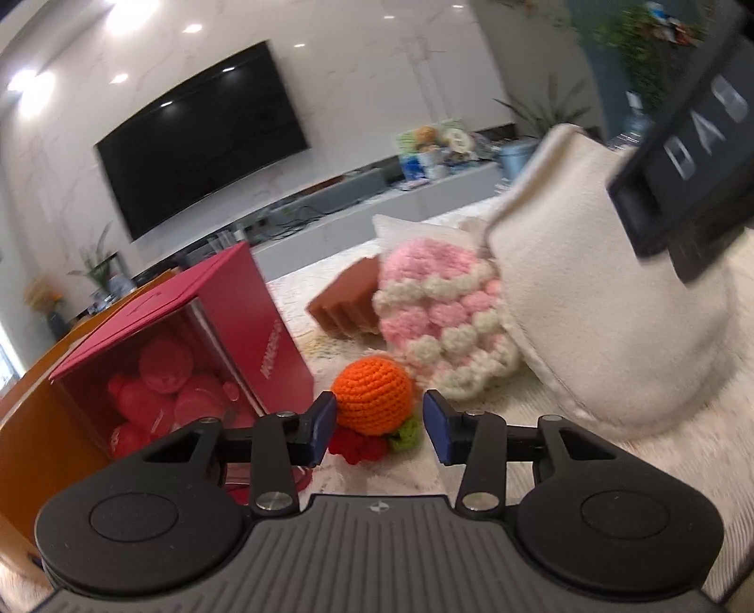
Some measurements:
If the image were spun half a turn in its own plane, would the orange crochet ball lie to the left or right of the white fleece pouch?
Right
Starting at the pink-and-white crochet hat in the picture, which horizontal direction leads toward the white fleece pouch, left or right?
Right
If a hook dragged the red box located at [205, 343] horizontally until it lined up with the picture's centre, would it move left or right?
Right
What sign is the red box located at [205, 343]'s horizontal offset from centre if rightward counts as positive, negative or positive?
Negative
